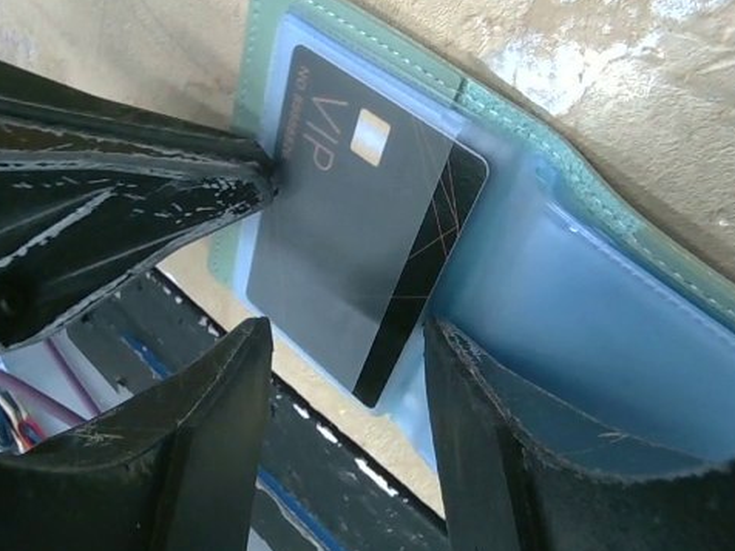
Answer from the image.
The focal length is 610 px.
- so where's the light blue-teal bifold relative to the camera? x, y, z please, in inches, axes x right, y up, z backward.
= (1.9, -0.2, -3.9)
- Determine where the dark credit card marked VIP lies with respect to the gripper's fingertips, reporting x, y, z in inches with camera axes x right, y up, z backward.
= (0.2, 0.9, 0.3)
